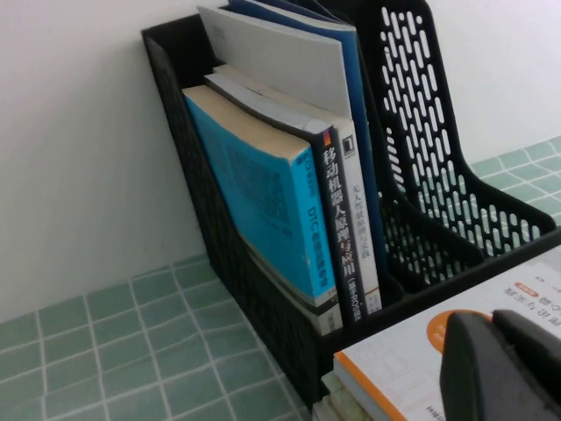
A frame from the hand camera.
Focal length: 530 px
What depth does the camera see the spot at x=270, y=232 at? 376 mm.
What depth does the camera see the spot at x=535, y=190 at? 701 mm.
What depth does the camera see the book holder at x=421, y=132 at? 575 mm.
